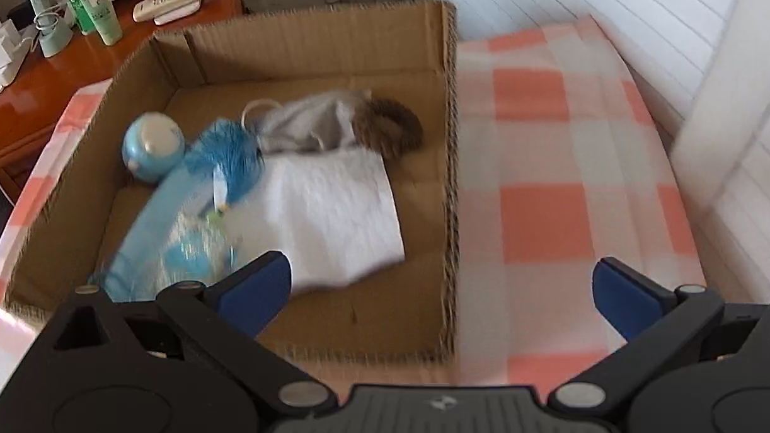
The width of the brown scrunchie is 41 mm.
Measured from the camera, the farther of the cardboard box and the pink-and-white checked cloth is the cardboard box.
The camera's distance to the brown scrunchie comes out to 293 mm.
